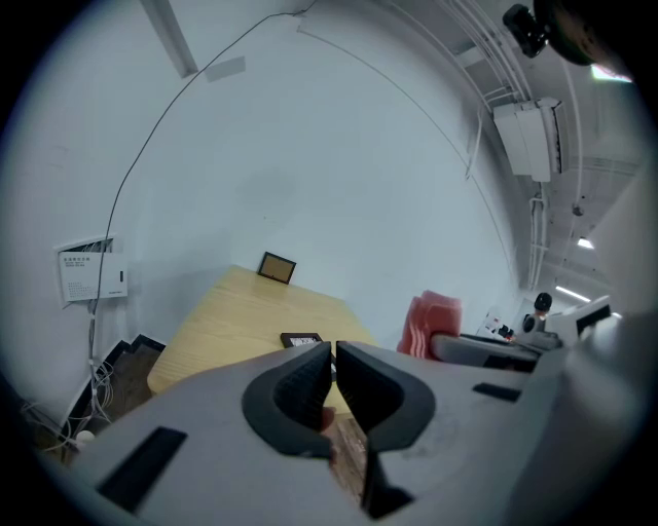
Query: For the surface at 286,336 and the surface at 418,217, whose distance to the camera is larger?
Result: surface at 418,217
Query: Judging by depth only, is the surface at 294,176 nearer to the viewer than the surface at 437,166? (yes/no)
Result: yes
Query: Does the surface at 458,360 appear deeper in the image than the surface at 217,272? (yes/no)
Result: no
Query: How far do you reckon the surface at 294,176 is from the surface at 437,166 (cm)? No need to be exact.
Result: 100
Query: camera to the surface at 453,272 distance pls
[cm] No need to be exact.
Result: 121
